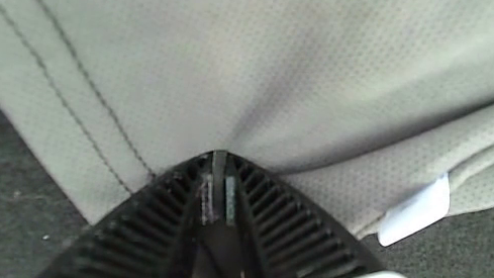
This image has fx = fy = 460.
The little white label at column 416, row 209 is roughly 12 millimeters across.
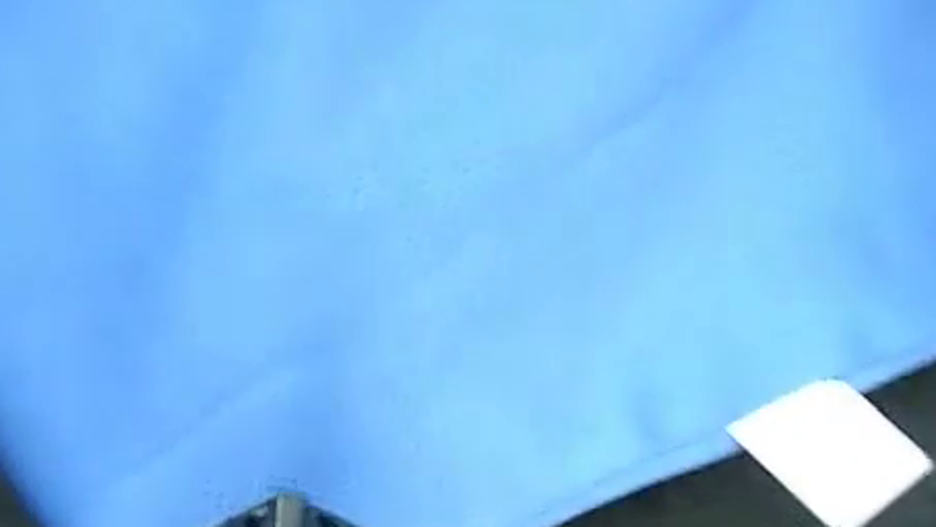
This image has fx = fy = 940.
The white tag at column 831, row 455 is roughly 17 millimeters across.
